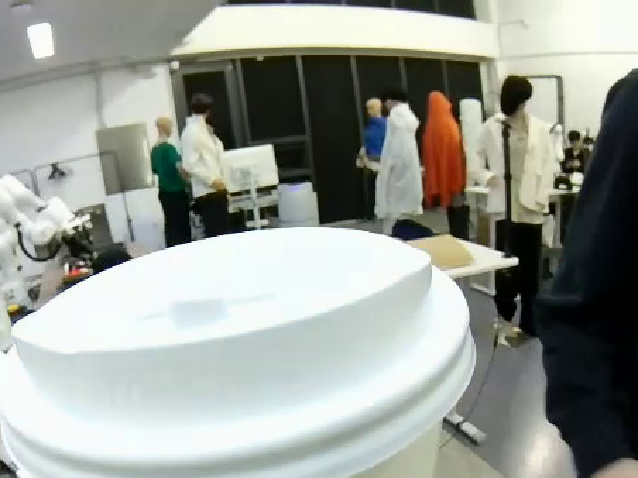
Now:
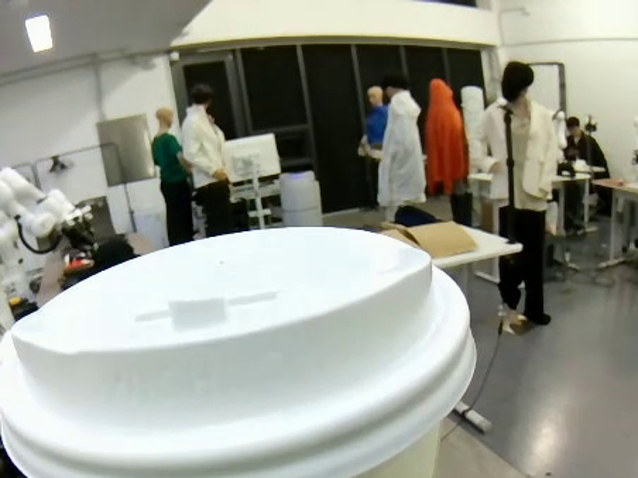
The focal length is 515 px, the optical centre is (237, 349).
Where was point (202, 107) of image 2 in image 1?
[201, 117]
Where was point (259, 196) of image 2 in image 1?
[256, 206]
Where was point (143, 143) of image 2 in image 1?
[142, 151]
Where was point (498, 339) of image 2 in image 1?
[494, 351]
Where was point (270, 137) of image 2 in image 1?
[268, 148]
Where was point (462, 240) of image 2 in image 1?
[458, 253]
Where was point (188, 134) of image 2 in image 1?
[187, 144]
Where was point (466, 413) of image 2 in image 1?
[461, 425]
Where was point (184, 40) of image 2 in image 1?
[184, 49]
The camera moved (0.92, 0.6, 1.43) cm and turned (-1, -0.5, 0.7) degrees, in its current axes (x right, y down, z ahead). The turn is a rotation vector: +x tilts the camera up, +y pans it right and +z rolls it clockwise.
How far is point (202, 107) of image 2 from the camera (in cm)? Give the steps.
Match in image 1: (201, 117)
Lens distortion: too large to triangulate
Depth ≈ 399.1 cm
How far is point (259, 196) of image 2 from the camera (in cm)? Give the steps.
Match in image 1: (256, 206)
Lens distortion: small
Corrected for the turn = (256, 206) rotated by (1, 0.5, -0.7) degrees = (259, 196)
Shift in x = 259 − 259 = 0 px, too small to triangulate
Depth ≈ 512.5 cm
